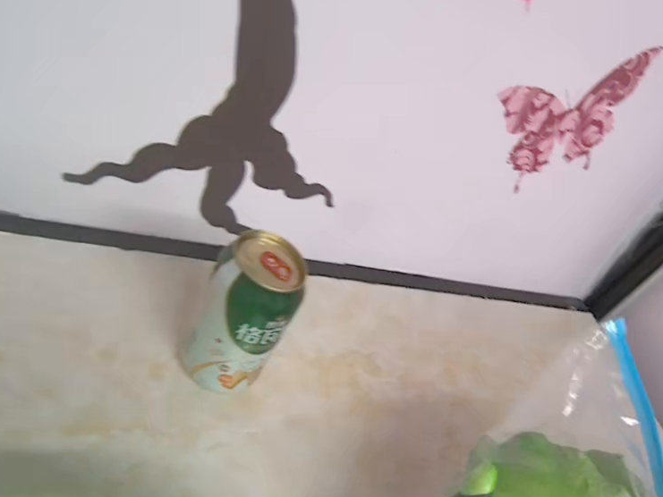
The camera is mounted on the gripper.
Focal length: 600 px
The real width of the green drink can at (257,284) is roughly 5.8 centimetres.
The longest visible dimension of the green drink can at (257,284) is 11.9 centimetres.
